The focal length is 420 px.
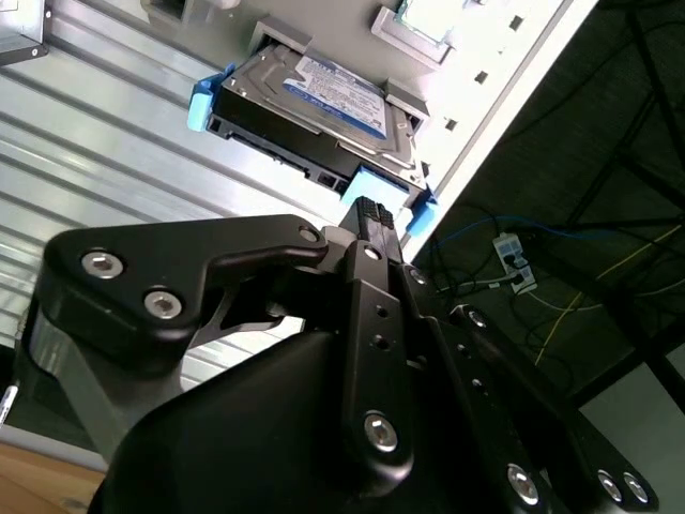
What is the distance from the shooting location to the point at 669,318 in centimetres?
142.6

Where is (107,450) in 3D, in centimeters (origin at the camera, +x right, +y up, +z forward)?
(-3.7, -3.1, 6.6)

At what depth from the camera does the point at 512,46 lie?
0.979ft

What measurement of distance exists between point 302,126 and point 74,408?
14.0 centimetres

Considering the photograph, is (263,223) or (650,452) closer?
(263,223)

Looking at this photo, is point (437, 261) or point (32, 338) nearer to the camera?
point (32, 338)

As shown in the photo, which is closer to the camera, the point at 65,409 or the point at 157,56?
the point at 65,409

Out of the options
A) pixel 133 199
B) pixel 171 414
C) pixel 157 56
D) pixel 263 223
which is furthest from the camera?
pixel 133 199

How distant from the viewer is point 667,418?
137.9cm

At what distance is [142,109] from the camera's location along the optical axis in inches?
13.30

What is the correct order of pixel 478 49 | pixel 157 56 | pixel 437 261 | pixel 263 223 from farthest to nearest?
pixel 437 261 > pixel 157 56 > pixel 478 49 > pixel 263 223

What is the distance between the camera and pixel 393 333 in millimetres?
91

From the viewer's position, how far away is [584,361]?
5.125 ft

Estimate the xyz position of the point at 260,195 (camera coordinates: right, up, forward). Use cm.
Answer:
(-7.1, 5.3, 37.5)

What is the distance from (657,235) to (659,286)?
0.21m

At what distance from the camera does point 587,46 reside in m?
1.01

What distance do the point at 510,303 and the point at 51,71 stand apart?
1404mm

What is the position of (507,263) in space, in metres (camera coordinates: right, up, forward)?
(0.530, -0.029, 1.343)

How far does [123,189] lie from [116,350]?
356 millimetres

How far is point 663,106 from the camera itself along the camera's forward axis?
1033 mm

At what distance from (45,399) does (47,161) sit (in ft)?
1.20

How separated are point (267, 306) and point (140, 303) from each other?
0.141 feet

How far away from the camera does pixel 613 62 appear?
102.8 cm
